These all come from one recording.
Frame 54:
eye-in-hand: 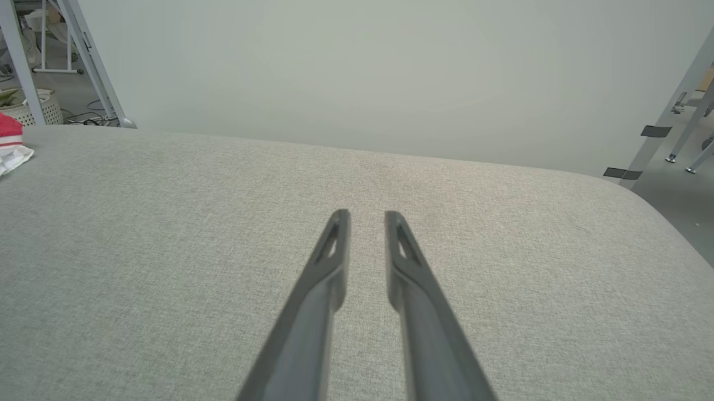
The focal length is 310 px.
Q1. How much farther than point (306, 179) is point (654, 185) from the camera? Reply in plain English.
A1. 83.4 cm behind.

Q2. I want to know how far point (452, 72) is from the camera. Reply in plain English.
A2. Around 54.3 cm.

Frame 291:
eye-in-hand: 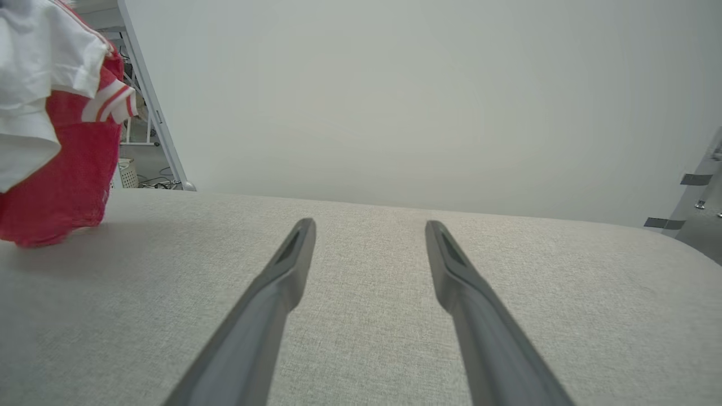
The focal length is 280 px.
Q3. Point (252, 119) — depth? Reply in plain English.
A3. 65.7 cm.

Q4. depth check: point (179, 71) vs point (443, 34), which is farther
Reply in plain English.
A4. point (179, 71)

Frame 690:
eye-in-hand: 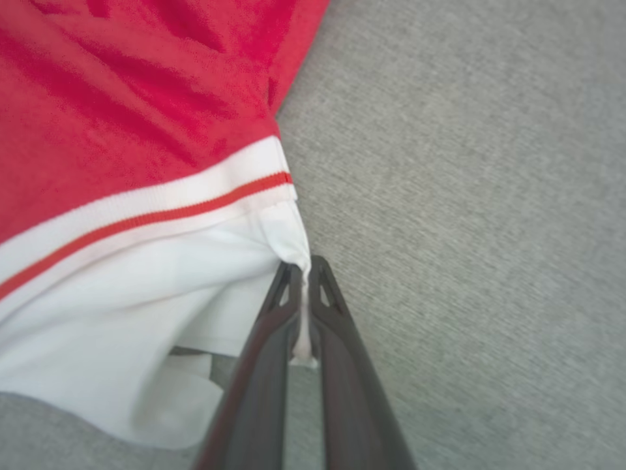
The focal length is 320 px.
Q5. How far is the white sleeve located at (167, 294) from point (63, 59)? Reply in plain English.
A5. Straight line: 8.1 cm.

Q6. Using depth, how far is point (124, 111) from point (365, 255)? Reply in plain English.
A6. I get 9.1 cm.

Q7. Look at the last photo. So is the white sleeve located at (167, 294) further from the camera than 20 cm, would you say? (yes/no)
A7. No.

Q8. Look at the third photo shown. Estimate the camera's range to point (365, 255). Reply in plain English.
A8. 11.0 cm.

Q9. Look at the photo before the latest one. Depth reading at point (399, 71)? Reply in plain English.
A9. The camera is 51.0 cm from point (399, 71).

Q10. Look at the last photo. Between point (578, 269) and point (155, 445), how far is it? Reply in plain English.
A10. Looks like 15.9 cm.

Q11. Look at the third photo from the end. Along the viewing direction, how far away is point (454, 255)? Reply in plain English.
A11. Roughly 29.3 cm.

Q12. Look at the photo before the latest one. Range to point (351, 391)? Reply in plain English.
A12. Looks like 18.7 cm.

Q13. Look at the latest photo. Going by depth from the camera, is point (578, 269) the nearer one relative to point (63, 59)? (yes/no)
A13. No.

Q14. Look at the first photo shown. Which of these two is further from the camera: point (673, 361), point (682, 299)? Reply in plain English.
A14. The more distant is point (682, 299).

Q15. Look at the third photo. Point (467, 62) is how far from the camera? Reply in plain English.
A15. Roughly 11.9 cm.

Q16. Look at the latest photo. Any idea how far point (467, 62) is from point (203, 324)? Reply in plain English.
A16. ~13.2 cm

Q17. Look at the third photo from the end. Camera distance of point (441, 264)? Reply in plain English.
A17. Somewhere near 28.2 cm.

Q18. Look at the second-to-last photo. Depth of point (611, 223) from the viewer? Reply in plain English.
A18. About 52.2 cm.

